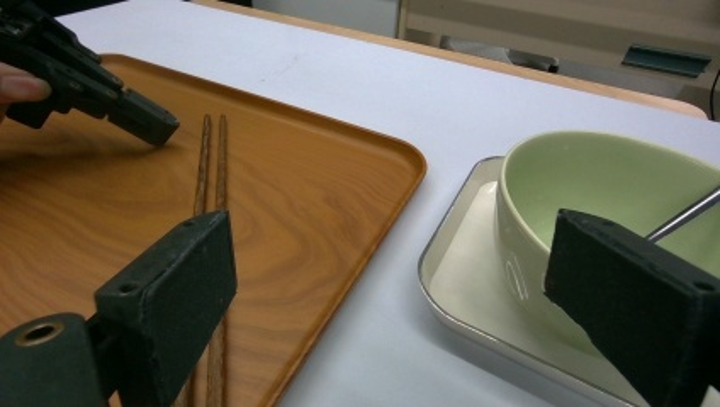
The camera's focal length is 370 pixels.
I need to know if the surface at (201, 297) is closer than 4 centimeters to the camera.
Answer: No.
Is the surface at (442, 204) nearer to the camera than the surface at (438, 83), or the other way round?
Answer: Out of the surface at (438, 83) and the surface at (442, 204), closest to the camera is the surface at (442, 204).
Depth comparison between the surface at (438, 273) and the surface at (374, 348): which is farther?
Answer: Comparing how far the surface at (438, 273) and the surface at (374, 348) are from the camera, the farther is the surface at (438, 273).
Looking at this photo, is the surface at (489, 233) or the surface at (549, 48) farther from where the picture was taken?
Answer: Ranking the surface at (489, 233) and the surface at (549, 48) by depth, the farther comes out as the surface at (549, 48).
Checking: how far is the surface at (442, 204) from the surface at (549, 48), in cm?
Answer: The 3D distance between the surface at (442, 204) and the surface at (549, 48) comes to 128.6 centimeters.
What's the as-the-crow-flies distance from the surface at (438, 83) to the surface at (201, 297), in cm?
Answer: The distance of the surface at (438, 83) from the surface at (201, 297) is about 37.0 centimeters.
